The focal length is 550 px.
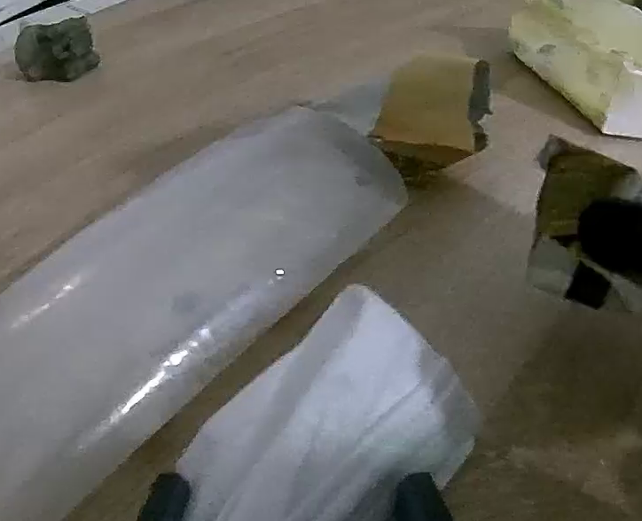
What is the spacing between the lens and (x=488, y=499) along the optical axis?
0.123 meters

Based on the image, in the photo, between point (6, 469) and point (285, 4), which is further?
point (285, 4)

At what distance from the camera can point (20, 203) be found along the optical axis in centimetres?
20.9

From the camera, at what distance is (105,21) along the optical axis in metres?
0.395

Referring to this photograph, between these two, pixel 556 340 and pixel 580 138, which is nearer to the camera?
pixel 556 340

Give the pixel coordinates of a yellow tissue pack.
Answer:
(617, 72)

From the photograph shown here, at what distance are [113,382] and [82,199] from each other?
11.7cm

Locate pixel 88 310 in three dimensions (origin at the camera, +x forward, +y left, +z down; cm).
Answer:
(12.8, 5.8, 1.1)

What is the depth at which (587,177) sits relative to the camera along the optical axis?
13.8 centimetres

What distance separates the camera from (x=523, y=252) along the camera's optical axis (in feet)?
0.631

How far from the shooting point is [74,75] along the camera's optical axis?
0.307 meters

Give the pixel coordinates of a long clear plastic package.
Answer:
[147,311]

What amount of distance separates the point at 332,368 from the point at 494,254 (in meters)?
0.096

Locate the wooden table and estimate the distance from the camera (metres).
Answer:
(608, 453), 0.133 metres

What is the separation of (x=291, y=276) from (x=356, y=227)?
0.096 ft

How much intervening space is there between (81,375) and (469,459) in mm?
100

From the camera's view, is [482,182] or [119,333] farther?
[482,182]

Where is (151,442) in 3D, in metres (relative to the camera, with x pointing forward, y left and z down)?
(0.131, 0.044, 0.047)

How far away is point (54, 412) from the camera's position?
111 mm

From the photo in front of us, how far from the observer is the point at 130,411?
0.387ft
